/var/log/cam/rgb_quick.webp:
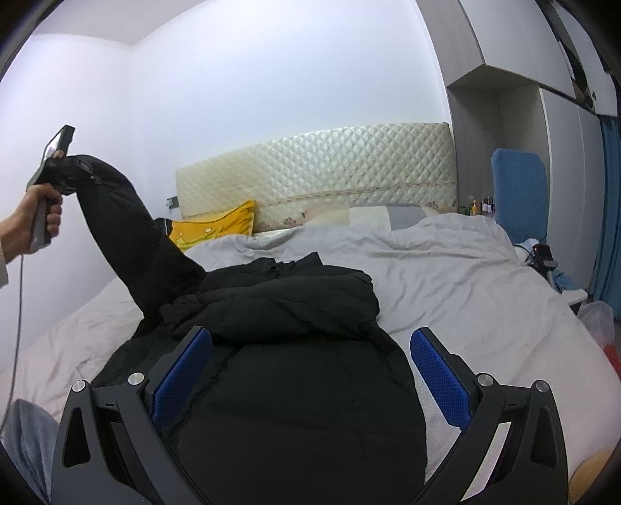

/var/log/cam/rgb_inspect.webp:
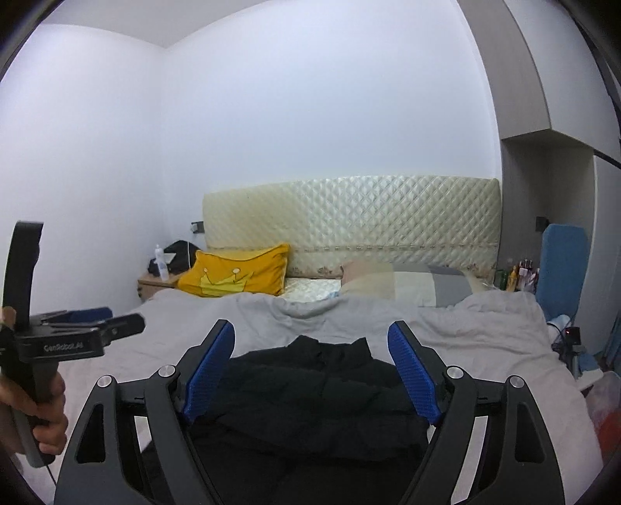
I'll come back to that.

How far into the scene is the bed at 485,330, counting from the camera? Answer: 22.0 inches
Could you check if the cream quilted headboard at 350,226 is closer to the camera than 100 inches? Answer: yes
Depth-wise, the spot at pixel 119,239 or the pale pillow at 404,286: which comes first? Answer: the pale pillow at 404,286
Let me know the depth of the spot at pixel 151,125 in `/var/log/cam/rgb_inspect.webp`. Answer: 49.3 inches
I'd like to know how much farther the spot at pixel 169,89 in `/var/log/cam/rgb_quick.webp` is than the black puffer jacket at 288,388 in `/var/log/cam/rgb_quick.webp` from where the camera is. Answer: 34.6 inches
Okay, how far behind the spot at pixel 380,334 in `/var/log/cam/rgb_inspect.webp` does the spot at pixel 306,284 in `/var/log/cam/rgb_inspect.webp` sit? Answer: 19.8 inches
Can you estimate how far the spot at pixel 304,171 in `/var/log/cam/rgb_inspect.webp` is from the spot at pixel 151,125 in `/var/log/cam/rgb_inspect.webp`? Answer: 48.4 inches
